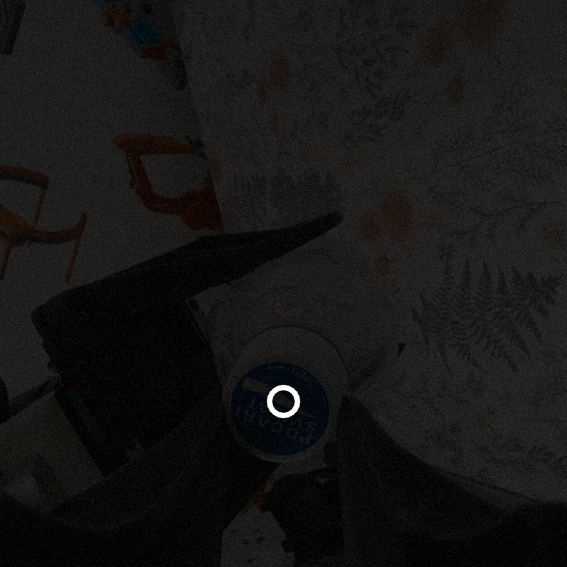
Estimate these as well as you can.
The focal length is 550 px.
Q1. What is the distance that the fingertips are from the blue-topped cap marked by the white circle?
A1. Approximately 0.015m

